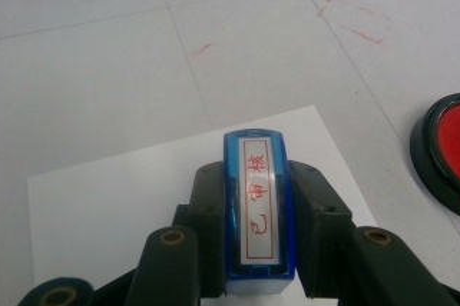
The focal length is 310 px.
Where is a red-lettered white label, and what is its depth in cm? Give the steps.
Pixel: (255, 162)
Edge pixels: (259, 137), (259, 263)
Span in pixels = 263 - 137 = 126 px
True span ≈ 3.7 cm
Distance from the camera = focal length * true span / span in pixels = 310 * 3.7 / 126 = 9.1 cm
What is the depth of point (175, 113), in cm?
16.1
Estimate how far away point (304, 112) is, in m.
0.165
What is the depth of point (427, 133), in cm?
14.8
